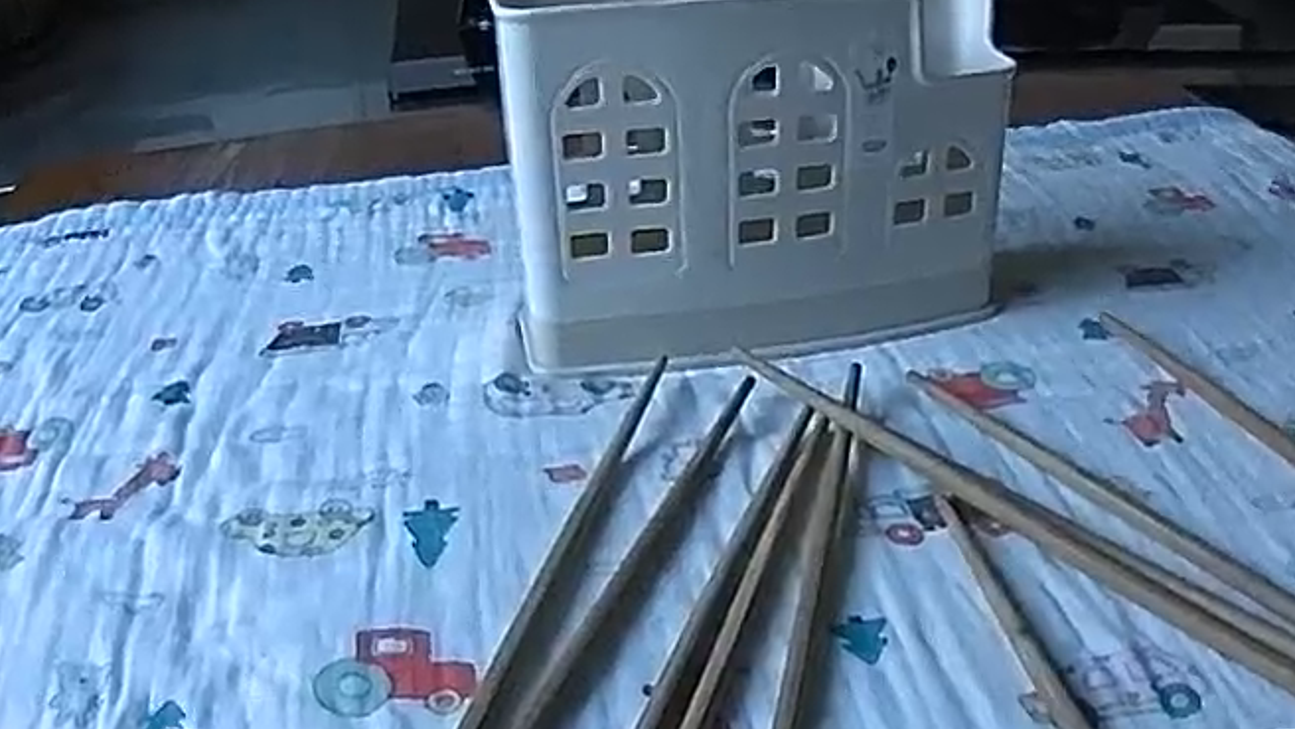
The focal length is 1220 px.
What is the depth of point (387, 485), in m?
0.396
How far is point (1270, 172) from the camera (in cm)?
65.9
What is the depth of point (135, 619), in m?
0.338
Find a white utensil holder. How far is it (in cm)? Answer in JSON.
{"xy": [757, 155], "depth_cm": 43.0}
